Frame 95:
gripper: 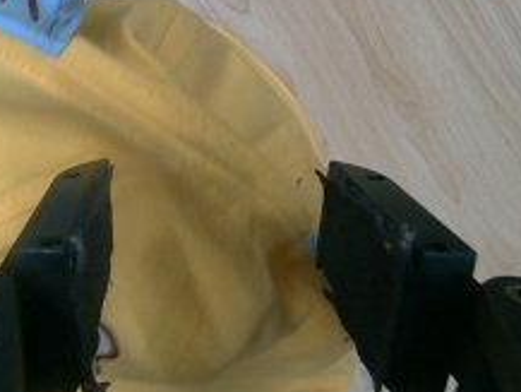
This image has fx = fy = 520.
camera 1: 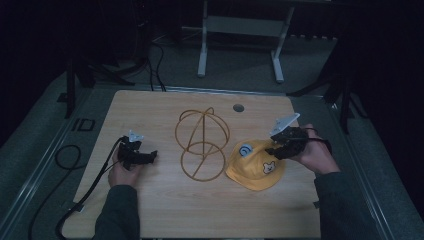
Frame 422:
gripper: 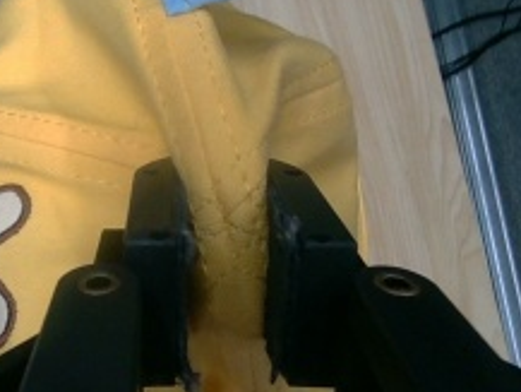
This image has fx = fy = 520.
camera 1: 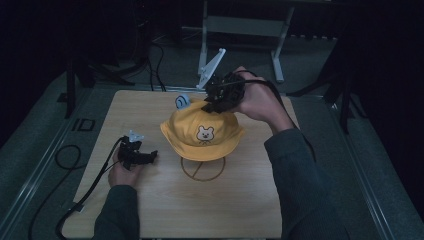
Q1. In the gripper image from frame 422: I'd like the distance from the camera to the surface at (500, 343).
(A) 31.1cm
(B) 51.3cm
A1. B

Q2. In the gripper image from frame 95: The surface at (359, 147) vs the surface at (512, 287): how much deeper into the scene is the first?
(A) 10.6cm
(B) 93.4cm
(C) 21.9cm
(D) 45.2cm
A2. C

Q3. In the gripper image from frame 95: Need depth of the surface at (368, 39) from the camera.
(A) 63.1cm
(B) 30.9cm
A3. B

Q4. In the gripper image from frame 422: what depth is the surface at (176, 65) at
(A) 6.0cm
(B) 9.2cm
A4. B

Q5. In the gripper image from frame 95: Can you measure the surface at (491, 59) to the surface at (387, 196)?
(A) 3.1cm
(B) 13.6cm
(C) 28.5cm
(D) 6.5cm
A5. C

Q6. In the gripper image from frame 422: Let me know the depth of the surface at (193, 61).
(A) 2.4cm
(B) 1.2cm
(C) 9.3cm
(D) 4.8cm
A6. C

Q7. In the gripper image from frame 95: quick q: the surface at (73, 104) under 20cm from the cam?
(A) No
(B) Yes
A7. B

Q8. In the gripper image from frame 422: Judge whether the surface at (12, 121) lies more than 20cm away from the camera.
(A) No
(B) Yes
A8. A

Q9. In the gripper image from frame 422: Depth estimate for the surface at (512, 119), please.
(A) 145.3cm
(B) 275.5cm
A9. A

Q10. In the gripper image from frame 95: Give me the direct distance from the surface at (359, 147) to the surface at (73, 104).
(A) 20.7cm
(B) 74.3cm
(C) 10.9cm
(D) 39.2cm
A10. A

